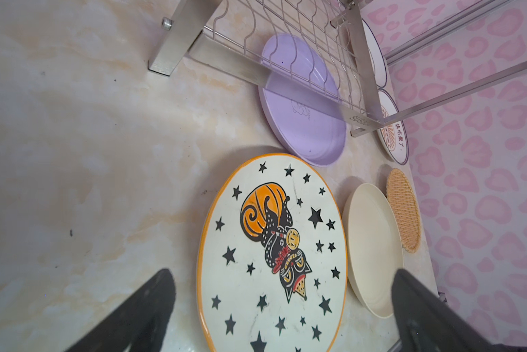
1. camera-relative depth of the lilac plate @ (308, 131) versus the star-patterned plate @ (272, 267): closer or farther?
Farther.
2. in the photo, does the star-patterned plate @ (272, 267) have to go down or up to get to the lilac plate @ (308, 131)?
Up.
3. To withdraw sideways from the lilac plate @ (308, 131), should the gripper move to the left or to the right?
Left.
